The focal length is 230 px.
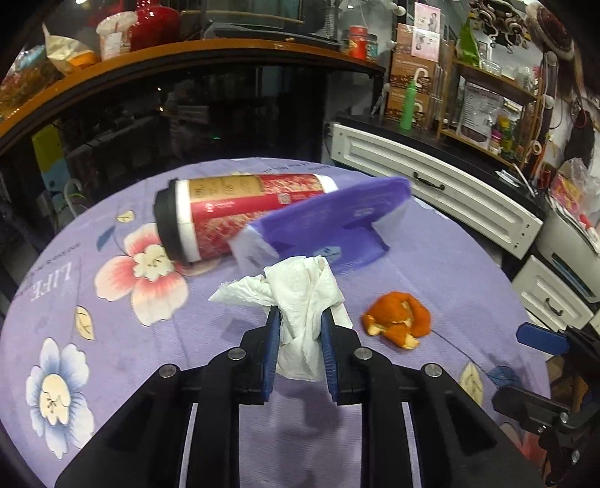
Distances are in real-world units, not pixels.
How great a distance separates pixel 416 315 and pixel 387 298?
0.03 meters

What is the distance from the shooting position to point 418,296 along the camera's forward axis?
20.3 cm

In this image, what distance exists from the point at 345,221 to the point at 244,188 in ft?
0.32

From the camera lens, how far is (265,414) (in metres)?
0.13

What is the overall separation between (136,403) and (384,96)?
3.725 ft

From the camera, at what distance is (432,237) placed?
0.27 meters

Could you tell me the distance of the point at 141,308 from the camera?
0.18 meters

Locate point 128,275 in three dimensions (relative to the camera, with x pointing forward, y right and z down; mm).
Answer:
(204, -192, 26)

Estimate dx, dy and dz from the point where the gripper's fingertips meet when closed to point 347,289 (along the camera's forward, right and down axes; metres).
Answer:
(0.079, 0.044, 0.000)

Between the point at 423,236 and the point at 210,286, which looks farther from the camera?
the point at 423,236

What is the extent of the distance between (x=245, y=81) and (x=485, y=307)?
6.273ft

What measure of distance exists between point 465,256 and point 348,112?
1.16 metres

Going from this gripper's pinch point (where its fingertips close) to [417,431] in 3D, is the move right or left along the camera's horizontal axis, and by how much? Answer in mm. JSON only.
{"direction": "right", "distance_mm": 37}

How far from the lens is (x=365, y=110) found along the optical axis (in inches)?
39.74

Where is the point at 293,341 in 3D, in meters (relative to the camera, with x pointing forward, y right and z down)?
(0.105, -0.003, 0.043)

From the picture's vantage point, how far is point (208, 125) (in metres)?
1.33

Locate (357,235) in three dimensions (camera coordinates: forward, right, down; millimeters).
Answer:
(222, 56, -16)

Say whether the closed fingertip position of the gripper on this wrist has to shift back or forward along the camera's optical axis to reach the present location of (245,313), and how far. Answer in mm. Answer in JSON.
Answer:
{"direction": "forward", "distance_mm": 56}

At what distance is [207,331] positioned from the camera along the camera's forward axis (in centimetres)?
17.1

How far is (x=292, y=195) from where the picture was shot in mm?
214

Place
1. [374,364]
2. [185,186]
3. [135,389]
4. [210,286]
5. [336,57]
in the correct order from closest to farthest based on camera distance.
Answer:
[374,364] < [135,389] < [185,186] < [210,286] < [336,57]

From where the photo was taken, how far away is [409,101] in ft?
2.05

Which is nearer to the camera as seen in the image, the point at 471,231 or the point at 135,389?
the point at 135,389

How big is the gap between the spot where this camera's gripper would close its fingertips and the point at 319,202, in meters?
0.07

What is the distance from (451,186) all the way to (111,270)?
2.606ft

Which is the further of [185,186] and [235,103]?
[235,103]

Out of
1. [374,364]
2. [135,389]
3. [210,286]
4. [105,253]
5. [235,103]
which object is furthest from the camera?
[235,103]
